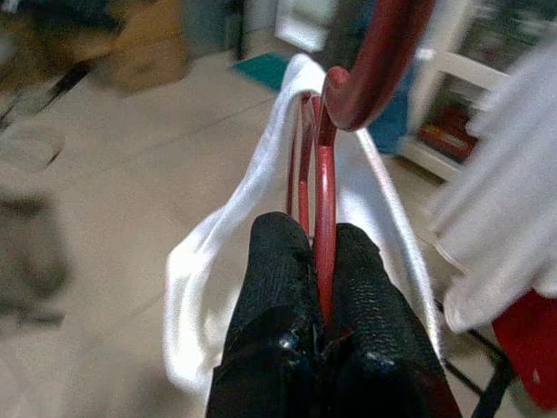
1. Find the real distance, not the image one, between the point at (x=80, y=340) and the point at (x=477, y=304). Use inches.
36 inches
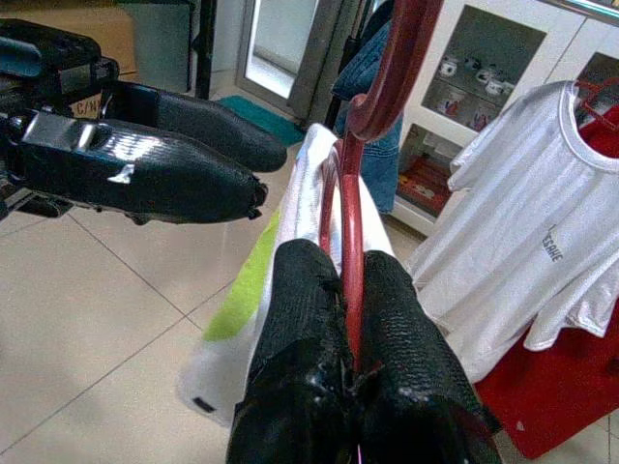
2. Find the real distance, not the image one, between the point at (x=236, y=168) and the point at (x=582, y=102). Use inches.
27 inches
